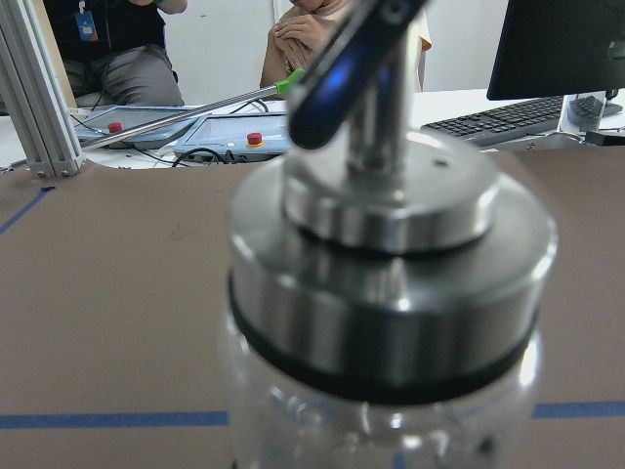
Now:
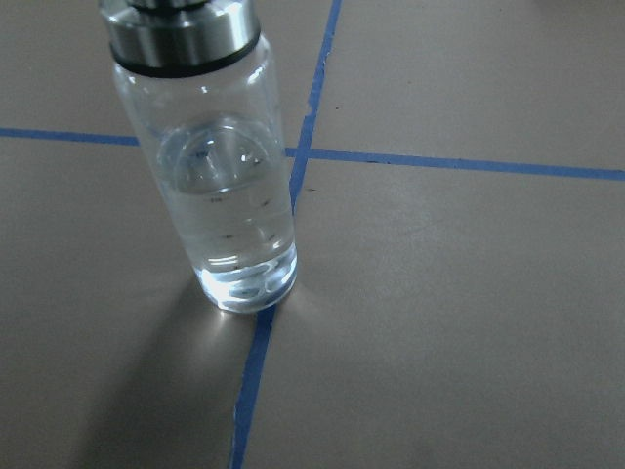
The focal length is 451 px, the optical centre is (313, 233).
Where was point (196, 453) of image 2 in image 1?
out of view
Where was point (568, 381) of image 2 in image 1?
out of view
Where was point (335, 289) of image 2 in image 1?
out of view
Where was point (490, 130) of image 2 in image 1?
[593, 356]
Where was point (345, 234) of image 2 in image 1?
out of view
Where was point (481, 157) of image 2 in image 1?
[603, 396]
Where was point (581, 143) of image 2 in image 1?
out of view
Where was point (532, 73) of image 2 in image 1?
[598, 278]
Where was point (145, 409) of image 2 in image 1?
out of view
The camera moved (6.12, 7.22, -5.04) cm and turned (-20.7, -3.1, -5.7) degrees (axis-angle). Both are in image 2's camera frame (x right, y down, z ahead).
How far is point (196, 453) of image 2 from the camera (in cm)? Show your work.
Match in image 1: out of view, so can't triangulate
Depth: about 21.4 cm
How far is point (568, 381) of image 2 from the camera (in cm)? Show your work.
Match in image 1: out of view, so can't triangulate
Depth: about 23.2 cm
